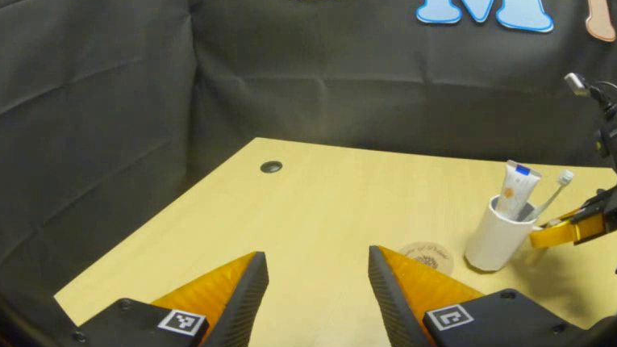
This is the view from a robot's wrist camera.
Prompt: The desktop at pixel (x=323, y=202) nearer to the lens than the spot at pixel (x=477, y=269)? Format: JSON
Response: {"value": false}

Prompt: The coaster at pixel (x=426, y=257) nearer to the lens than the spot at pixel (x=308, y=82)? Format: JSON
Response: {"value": true}

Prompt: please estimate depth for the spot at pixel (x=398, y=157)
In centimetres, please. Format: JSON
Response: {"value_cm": 68.8}

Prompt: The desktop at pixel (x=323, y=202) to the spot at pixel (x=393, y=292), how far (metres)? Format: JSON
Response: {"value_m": 0.454}

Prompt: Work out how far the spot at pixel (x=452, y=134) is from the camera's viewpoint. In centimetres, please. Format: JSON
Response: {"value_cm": 66.1}

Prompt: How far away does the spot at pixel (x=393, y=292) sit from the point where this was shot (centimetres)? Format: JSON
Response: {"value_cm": 10.2}

